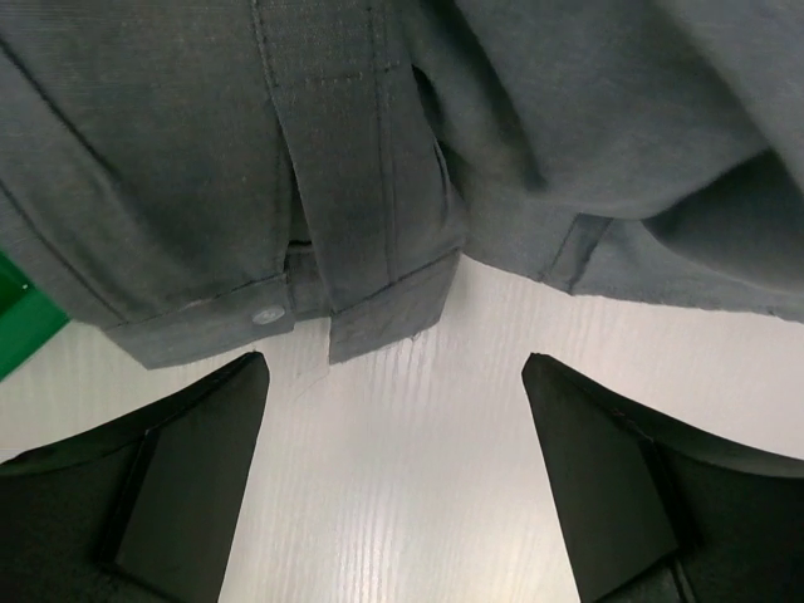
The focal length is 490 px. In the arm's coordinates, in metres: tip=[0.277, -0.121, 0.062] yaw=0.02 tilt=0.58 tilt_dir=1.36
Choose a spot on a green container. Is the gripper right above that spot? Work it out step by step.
Green container: at (32, 319)
Going straight down, the gripper lands at: (387, 338)
Offset right in the picture ≈ -0.119 m
Offset up in the picture ≈ 0.008 m
Picture right, in the arm's axes = (cos(yaw), sin(yaw)) = (cos(0.02), sin(0.02)) = (1.000, 0.020)
Picture up, in the arm's axes = (-sin(yaw), cos(yaw)) = (-0.020, 1.000)
Move = offset right × picture right + offset up × picture up = -0.119 × (1.000, 0.020) + 0.008 × (-0.020, 1.000) = (-0.119, 0.006) m
New position = tip + move = (0.277, -0.121) + (-0.119, 0.006) = (0.158, -0.115) m
Length of the move = √((-0.119)² + 0.006²) = 0.119 m
Lined up (within 0.02 m)? 0.119 ≥ 0.02, so no
